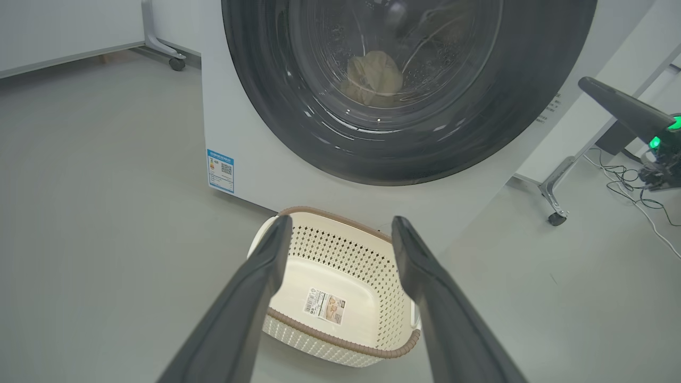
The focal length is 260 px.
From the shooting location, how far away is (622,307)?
2.478 feet

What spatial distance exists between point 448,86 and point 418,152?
0.353 feet

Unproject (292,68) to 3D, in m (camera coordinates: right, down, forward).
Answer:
(-0.078, -0.188, 0.414)

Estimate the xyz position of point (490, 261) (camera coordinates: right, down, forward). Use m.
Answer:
(0.430, 0.220, 0.739)

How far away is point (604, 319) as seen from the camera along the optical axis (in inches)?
27.38

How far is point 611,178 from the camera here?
5.706ft

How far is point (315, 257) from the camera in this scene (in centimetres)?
55.7

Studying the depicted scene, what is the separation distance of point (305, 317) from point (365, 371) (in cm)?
13.5

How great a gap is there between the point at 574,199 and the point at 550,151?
1.516 ft

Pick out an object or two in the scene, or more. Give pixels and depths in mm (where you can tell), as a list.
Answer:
- white washing machine [234, 132]: 510 mm
- clothes [373, 78]
- small blue label [219, 171]: 585 mm

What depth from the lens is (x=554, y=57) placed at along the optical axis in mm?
292

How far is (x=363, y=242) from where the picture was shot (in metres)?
0.52

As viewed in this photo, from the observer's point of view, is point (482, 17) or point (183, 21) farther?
point (183, 21)

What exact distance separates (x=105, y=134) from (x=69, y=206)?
0.28 meters

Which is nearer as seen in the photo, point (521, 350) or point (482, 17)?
point (482, 17)

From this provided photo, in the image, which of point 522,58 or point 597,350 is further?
point 597,350

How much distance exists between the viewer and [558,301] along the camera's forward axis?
699 mm

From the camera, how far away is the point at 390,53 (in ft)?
1.32
